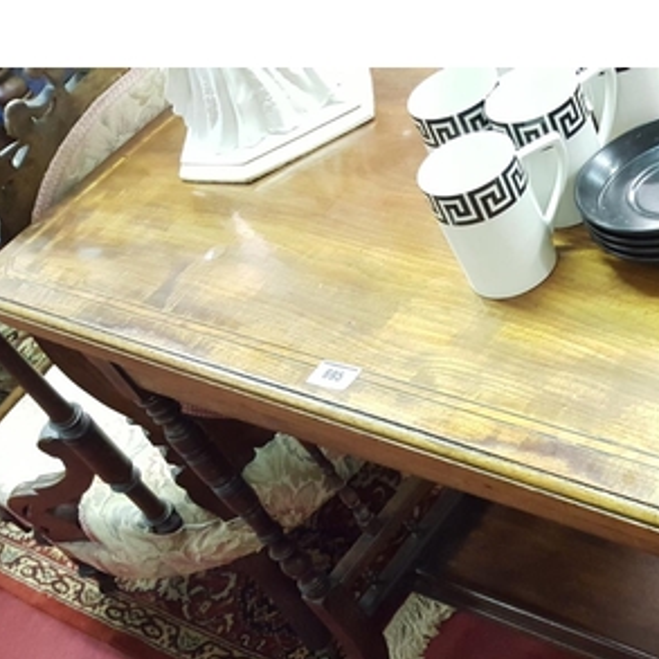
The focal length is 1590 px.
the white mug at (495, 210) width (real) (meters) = 0.110
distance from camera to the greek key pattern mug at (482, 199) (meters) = 1.020
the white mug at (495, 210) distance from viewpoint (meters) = 1.027
